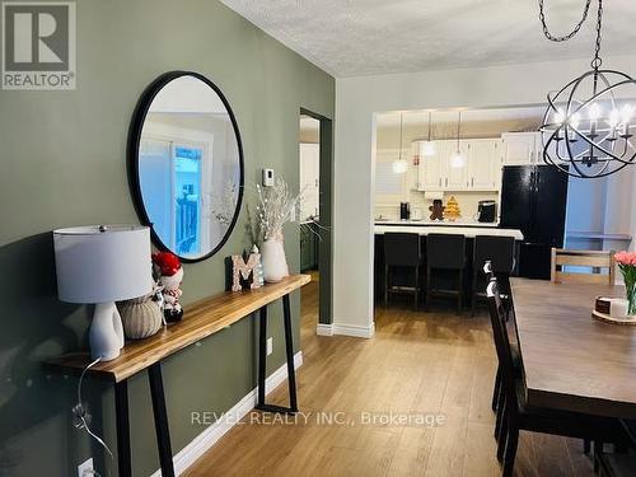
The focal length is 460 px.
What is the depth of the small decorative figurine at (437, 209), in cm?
764.8
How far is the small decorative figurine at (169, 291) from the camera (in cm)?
196.1
